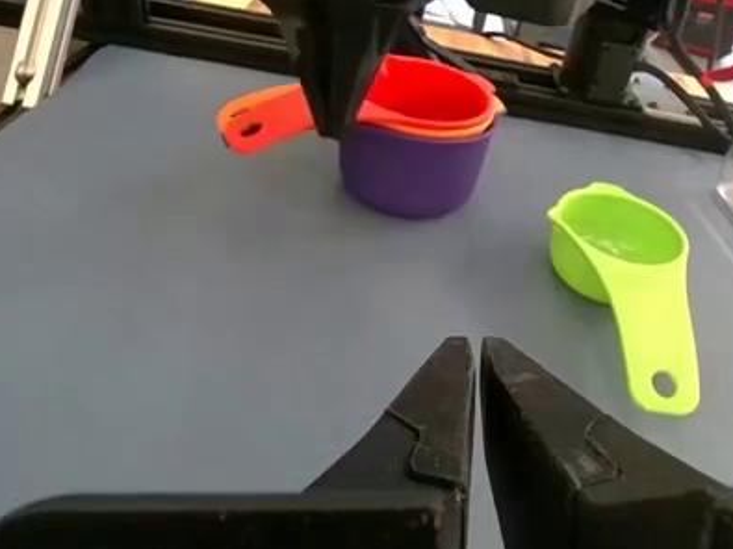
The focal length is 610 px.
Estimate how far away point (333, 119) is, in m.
0.254
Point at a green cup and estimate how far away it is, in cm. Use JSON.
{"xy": [617, 240], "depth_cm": 32.3}
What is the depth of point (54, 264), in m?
0.258
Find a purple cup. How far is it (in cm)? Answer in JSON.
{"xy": [411, 175], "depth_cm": 29.9}
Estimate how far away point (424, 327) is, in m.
0.267
